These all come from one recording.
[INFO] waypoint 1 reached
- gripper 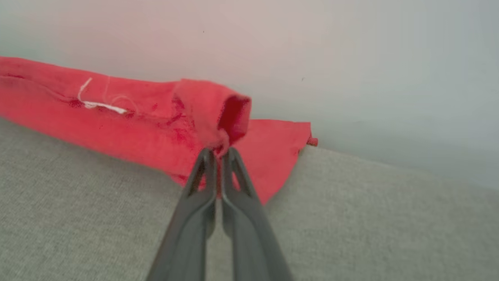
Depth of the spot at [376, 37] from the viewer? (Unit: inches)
11.7 inches.

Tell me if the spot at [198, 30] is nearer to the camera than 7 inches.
No.

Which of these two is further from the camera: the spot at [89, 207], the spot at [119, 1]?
The spot at [119, 1].

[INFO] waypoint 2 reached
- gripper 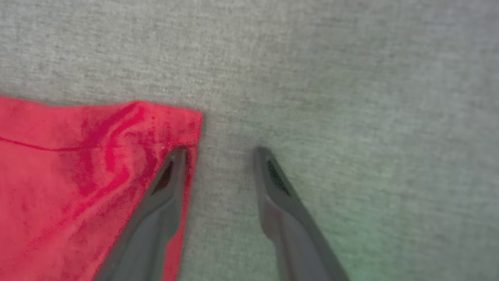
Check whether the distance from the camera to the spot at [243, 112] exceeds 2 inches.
Yes.

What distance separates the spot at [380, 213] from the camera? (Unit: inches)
3.9 inches.

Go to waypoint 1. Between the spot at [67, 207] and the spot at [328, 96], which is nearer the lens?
The spot at [67, 207].

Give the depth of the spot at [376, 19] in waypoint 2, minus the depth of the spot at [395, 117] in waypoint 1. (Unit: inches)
-10.8 inches.

